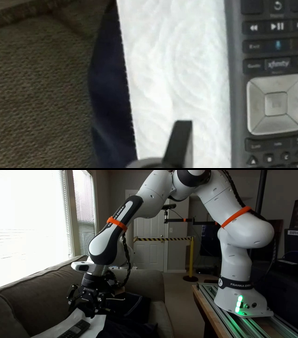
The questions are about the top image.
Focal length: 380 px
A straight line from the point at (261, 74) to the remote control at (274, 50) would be 0.6 inches long.
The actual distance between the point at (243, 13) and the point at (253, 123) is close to 2.4 inches.
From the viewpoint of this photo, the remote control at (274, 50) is 7.7 inches away.
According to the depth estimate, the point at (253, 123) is 8.2 inches from the camera.
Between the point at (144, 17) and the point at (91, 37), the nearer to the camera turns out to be the point at (144, 17).
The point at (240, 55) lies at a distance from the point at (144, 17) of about 2.2 inches.
